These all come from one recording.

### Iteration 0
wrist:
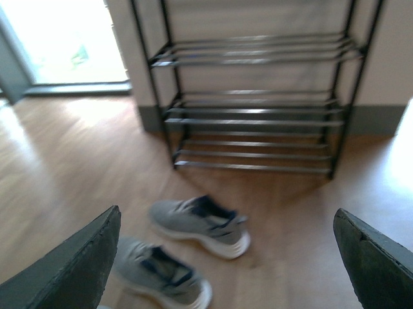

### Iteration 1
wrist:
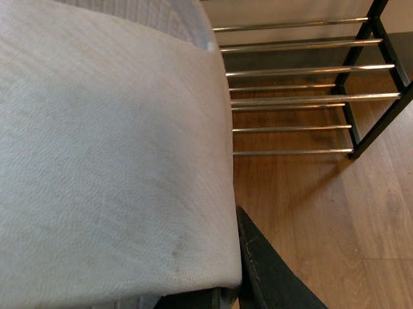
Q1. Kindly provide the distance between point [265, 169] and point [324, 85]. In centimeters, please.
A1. 26.7

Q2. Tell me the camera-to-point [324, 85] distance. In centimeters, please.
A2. 63.1

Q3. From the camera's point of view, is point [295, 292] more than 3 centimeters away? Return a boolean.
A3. true

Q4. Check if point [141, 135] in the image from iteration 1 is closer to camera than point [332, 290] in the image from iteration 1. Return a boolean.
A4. true

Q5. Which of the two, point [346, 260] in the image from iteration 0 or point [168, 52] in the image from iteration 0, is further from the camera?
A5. point [168, 52] in the image from iteration 0

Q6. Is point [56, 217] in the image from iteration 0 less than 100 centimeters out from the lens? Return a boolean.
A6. true

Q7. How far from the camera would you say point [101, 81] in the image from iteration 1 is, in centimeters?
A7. 6.3

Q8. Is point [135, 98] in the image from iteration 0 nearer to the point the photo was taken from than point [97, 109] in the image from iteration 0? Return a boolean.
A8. true

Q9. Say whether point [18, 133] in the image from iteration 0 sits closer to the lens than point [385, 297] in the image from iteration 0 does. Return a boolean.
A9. false

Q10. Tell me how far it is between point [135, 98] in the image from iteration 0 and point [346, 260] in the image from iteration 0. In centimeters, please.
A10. 104.7

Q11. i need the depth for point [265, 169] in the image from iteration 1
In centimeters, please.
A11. 57.3

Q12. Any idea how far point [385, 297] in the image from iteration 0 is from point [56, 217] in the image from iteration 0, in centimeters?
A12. 86.3

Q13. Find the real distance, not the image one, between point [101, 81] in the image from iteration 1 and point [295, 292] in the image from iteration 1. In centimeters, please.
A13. 6.9

